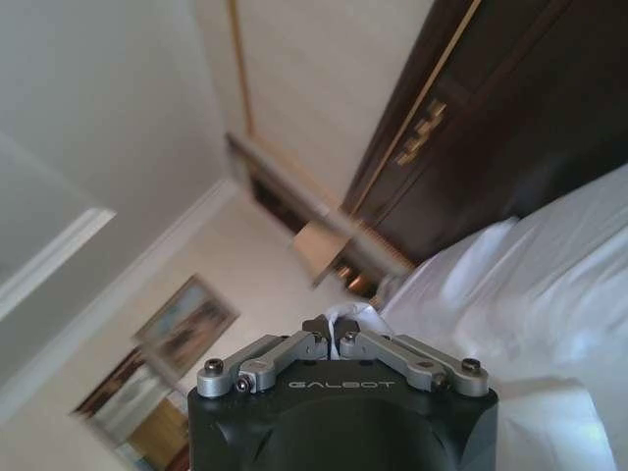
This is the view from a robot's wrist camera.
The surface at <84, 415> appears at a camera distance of 135.8 inches.
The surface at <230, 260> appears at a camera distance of 159.9 inches.
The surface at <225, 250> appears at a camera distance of 161.0 inches.
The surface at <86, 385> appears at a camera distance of 140.0 inches.
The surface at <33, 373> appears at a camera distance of 138.9 inches.
